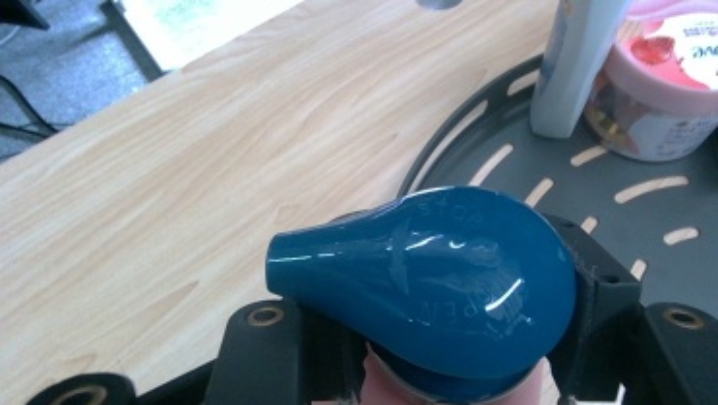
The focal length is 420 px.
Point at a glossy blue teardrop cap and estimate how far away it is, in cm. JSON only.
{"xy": [440, 272], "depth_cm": 7.4}
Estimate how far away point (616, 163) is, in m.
0.30
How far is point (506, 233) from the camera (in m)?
0.08
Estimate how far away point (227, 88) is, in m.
0.36
